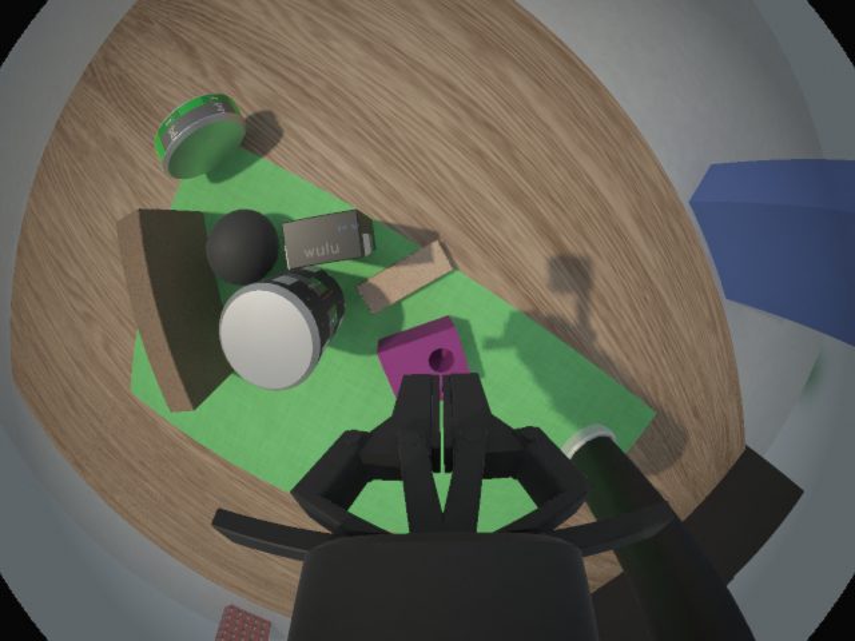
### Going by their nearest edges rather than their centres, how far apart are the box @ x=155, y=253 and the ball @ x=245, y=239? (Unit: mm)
25 millimetres

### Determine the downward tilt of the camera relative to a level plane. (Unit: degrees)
73°

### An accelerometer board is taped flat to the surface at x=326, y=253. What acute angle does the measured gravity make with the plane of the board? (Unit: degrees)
90°

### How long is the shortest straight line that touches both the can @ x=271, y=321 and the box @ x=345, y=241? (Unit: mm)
13 millimetres

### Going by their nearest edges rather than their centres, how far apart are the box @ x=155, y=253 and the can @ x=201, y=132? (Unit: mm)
30 millimetres

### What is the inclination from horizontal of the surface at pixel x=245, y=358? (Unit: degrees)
0°

